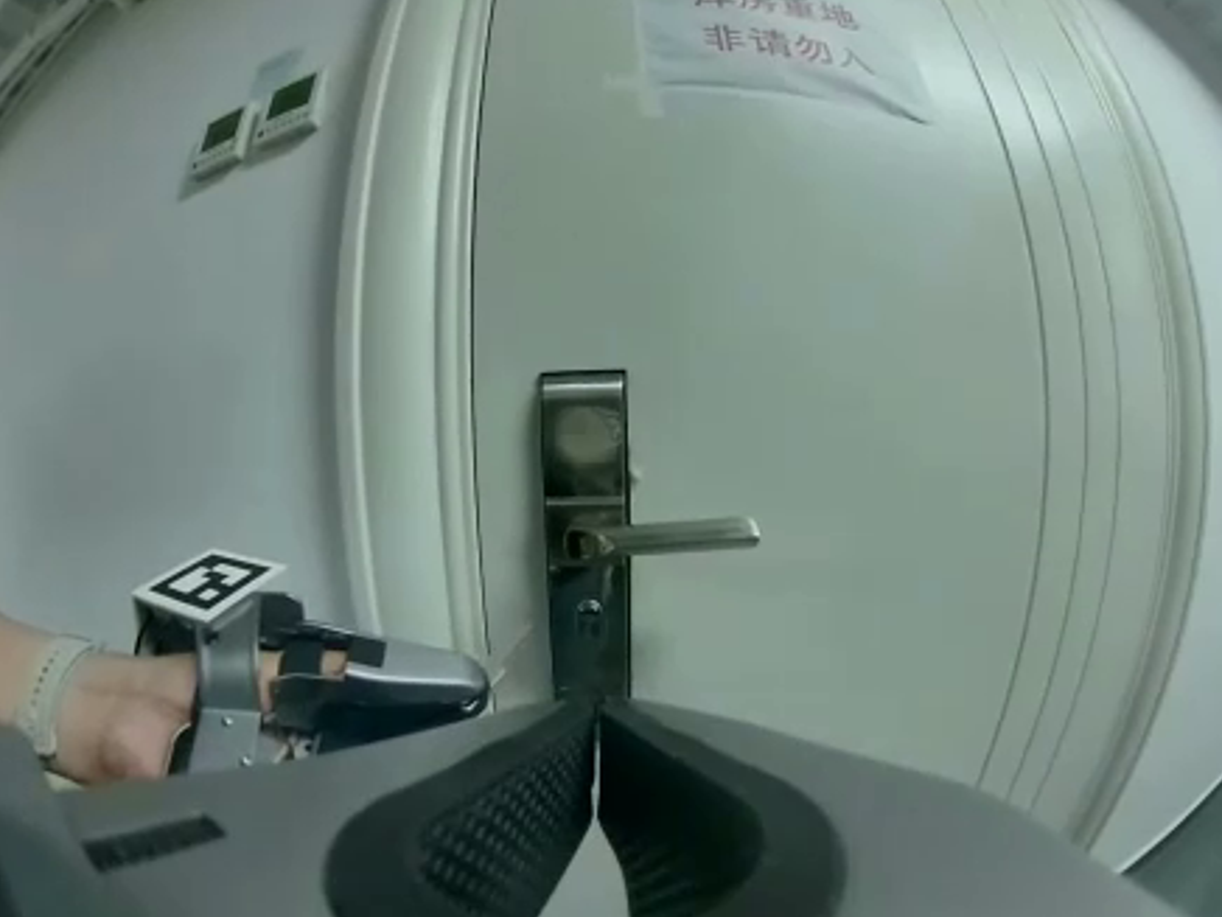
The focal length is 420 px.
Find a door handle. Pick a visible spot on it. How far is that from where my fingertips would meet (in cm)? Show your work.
Where the fingertips would meet: at (580, 702), depth ≈ 10.7 cm
Door handle: at (589, 537), depth ≈ 31.7 cm
Forward = object depth − fingertip depth = 31.7 − 10.7 = 21.0 cm
Right of the fingertips ≈ -0.5 cm
Down from the fingertips ≈ -2.8 cm
Distance = √(forward² + right² + down²) = √(21.0² + (-0.5)² + (-2.8)²) = 21.2 cm
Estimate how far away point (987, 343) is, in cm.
30.4
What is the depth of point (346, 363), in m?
0.320
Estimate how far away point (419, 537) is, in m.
0.342
